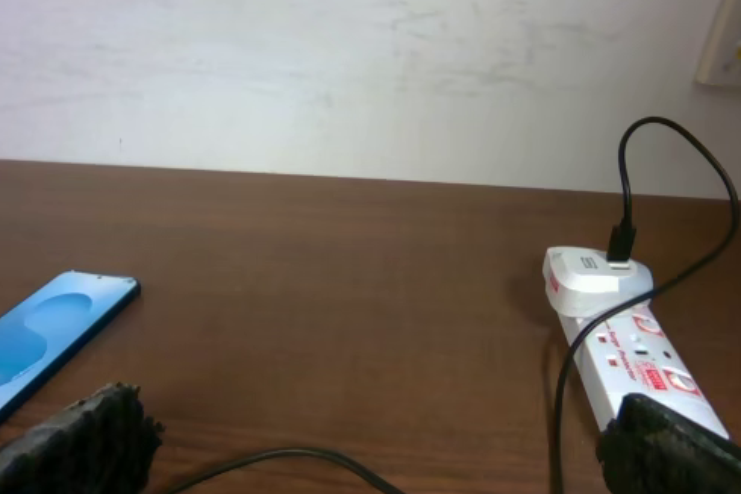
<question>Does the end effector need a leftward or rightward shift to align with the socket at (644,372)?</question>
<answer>Going by the photo, right.</answer>
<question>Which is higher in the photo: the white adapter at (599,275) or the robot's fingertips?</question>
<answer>In the photo, the white adapter at (599,275) appears higher than the robot's fingertips.</answer>
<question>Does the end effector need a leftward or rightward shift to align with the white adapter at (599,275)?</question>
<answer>Going by the photo, right.</answer>
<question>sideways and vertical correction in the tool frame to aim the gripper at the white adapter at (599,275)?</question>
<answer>Go 152 millimetres right and 99 millimetres down.</answer>
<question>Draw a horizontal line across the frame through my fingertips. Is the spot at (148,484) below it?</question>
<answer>Yes.</answer>
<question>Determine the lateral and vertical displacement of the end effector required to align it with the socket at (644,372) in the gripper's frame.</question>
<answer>Move the gripper 164 millimetres right and 136 millimetres down.</answer>
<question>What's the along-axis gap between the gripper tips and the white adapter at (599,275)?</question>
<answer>About 232 millimetres, forward only.</answer>
